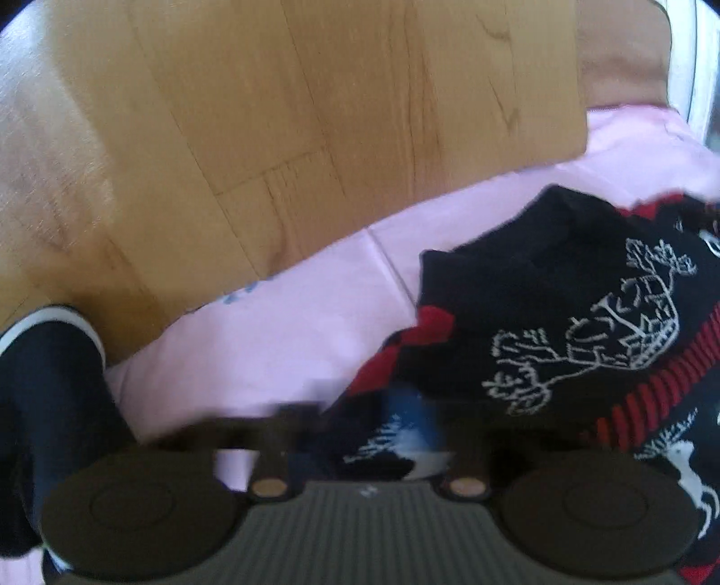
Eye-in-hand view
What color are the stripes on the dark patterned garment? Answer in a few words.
Red
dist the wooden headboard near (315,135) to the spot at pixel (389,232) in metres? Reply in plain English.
0.10 m or so.
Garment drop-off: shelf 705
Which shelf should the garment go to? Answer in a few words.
Shelf 705
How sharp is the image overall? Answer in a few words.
Soft and slightly blurry
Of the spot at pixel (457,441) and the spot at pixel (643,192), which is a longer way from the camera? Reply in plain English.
My answer is the spot at pixel (643,192).
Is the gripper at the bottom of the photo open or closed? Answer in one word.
Open
